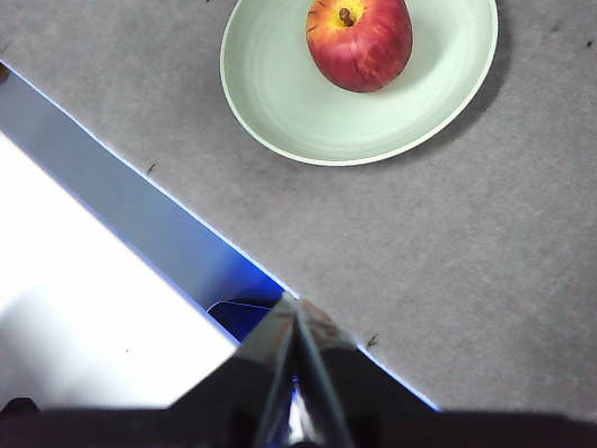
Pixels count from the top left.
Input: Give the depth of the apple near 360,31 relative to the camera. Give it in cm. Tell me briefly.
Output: The distance from the camera to the apple near 360,31 is 32.0 centimeters.
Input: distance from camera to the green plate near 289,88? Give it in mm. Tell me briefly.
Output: Along the camera's viewing axis, the green plate near 289,88 is 395 millimeters out.
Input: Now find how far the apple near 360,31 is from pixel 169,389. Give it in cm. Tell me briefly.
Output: A string stretched from pixel 169,389 to the apple near 360,31 would measure 26.9 centimeters.
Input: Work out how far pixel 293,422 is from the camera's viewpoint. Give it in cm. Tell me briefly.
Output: The distance between the lens and pixel 293,422 is 12.7 centimeters.
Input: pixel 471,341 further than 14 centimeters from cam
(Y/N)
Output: Y.
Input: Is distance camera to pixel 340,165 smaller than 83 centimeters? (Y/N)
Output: Y.
